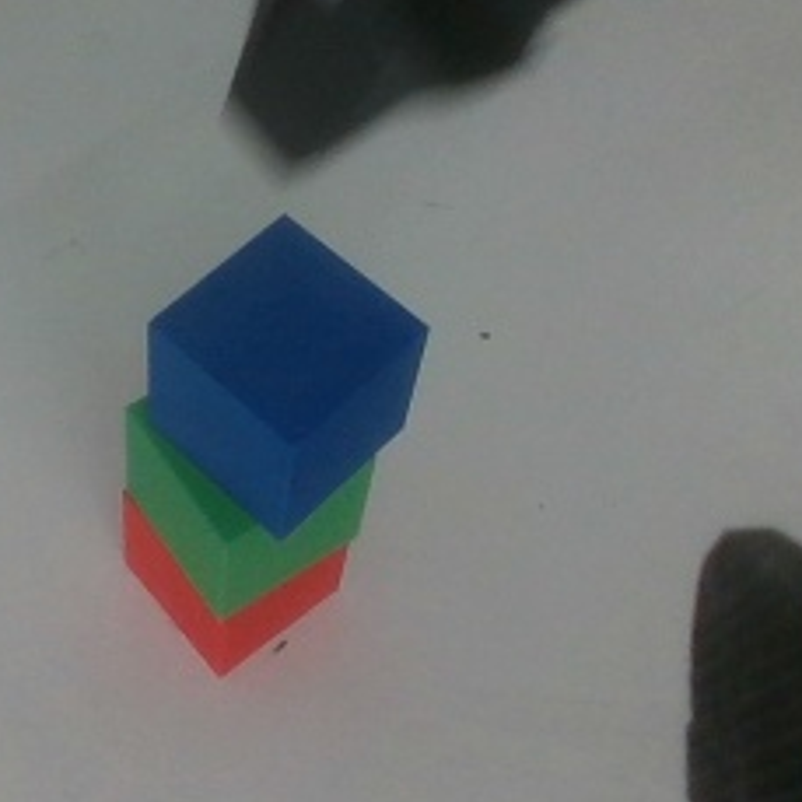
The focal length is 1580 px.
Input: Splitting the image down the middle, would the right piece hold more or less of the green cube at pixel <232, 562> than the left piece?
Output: less
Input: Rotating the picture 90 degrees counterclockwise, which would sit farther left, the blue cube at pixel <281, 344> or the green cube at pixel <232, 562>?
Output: the blue cube
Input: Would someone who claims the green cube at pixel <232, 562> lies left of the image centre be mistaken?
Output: no
